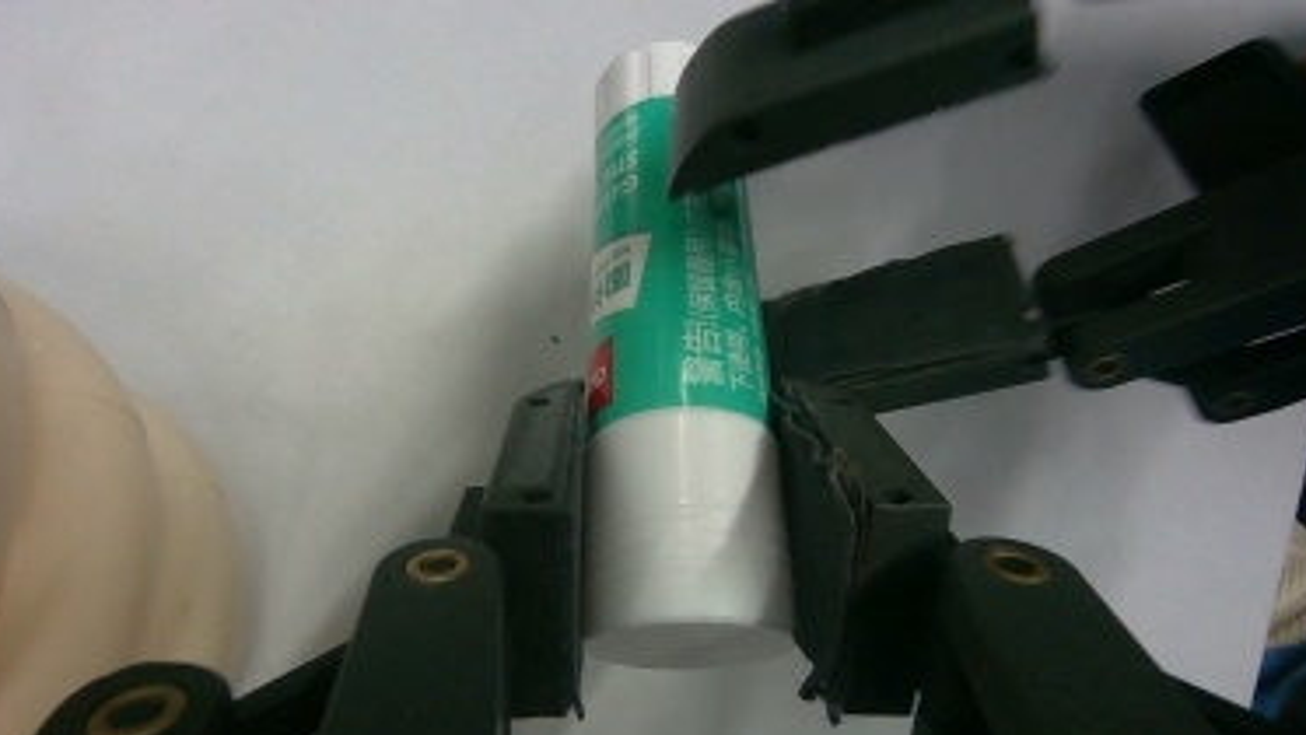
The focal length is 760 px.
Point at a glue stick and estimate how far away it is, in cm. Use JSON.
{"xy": [684, 537], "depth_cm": 7.6}
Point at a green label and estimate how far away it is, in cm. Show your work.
Position in the image: (674, 288)
Edge pixels: (593, 264), (754, 264)
Span in pixels = 754 - 593 = 161 px
Real span ≈ 2.0 cm
Distance = focal length * real span / span in pixels = 760 * 2.0 / 161 = 9.4 cm
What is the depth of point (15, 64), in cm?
19.8
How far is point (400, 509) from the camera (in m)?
0.158
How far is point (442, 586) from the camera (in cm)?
6.6
